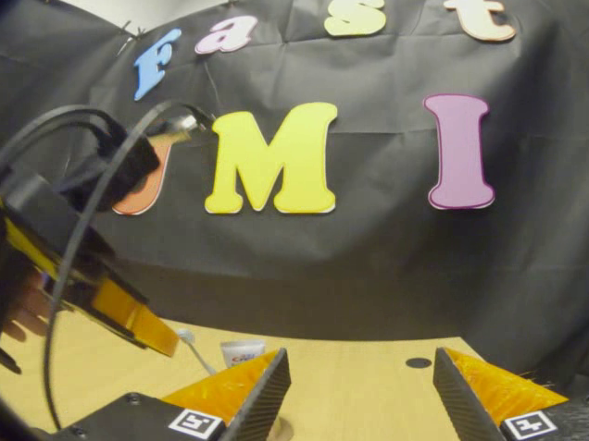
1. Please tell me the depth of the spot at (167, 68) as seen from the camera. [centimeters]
97 centimeters
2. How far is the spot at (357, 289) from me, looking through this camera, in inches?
26 inches
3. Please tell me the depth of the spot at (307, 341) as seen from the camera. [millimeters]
688 millimeters
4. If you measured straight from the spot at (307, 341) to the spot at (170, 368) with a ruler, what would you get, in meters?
0.35 meters
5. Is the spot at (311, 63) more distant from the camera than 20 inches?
yep
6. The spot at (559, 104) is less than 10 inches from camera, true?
nope
